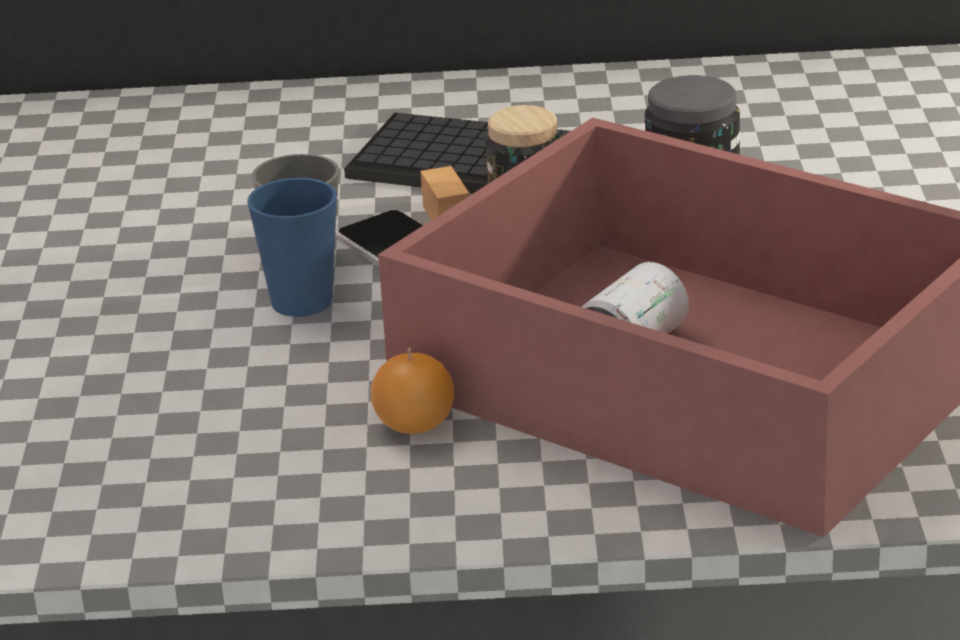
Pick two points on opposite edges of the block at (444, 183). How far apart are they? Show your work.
True size ≈ 3.9 cm
Edges: (422, 198), (457, 176)
Size in pixels = √((457 - 422)² + (198 - 176)²) = 41 px
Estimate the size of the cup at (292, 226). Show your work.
True size ≈ 11.9 cm
Edges: (292, 178), (292, 316)
Size in pixels = 316 - 178 = 138 px
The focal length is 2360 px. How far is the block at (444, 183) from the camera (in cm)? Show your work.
Distance = focal length × true size / size in pixels = 2360 × 3.9 / 41 = 224.5 cm
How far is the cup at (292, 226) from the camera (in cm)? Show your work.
Distance = focal length × true size / size in pixels = 2360 × 11.9 / 138 = 203.5 cm
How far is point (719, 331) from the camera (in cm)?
195.6
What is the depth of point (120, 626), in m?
2.679
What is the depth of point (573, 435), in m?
1.806
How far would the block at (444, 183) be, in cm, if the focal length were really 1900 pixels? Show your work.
Distance = focal length × true size / size in pixels = 1900 × 3.9 / 41 = 180.7 cm
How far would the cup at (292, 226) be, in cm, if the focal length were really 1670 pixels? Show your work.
Distance = focal length × true size / size in pixels = 1670 × 11.9 / 138 = 144.0 cm
